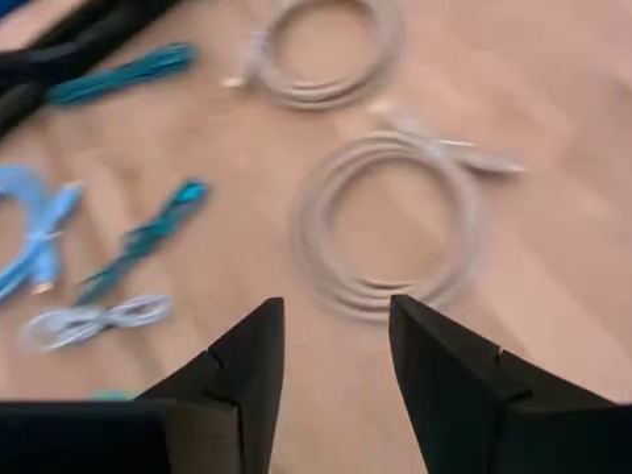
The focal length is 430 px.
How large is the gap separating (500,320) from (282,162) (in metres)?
0.213

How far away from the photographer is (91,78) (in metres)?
0.439

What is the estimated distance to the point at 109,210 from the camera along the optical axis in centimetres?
39.7

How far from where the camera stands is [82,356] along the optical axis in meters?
0.358

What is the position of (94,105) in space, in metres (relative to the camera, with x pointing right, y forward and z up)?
(-0.238, 0.443, 0.141)

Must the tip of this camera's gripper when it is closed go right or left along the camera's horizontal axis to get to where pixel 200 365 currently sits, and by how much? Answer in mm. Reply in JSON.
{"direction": "left", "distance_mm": 23}

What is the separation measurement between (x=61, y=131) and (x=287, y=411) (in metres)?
0.375

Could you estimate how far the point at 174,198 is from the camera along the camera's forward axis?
374 mm

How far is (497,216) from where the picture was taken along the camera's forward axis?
1.057 ft

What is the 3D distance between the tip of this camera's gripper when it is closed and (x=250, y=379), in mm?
49

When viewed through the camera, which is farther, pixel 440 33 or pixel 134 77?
pixel 134 77

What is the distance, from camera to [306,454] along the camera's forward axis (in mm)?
300

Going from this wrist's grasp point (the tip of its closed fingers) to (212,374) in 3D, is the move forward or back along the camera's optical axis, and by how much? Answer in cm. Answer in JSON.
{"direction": "back", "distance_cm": 4.6}

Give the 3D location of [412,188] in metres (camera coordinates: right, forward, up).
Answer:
(0.076, 0.342, 0.038)

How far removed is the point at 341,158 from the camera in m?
0.362

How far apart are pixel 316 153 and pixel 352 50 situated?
107 millimetres

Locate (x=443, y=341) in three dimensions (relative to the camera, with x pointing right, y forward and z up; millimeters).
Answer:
(23, 77, -19)

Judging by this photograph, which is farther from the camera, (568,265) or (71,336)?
(71,336)

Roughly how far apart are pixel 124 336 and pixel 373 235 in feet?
0.747

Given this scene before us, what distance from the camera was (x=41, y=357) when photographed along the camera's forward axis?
0.365 meters

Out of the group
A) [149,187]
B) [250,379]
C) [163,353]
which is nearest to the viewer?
[250,379]

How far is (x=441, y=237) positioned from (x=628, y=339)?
133mm

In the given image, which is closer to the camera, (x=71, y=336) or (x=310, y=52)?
(x=71, y=336)

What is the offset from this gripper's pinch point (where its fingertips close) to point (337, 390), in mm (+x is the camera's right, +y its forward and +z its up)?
(11, 199, -92)

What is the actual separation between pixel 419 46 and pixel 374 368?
27.6cm

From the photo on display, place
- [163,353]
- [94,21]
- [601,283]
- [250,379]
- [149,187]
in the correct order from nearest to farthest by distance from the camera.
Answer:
[250,379] < [601,283] < [163,353] < [149,187] < [94,21]

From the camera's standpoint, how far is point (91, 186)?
0.411 meters
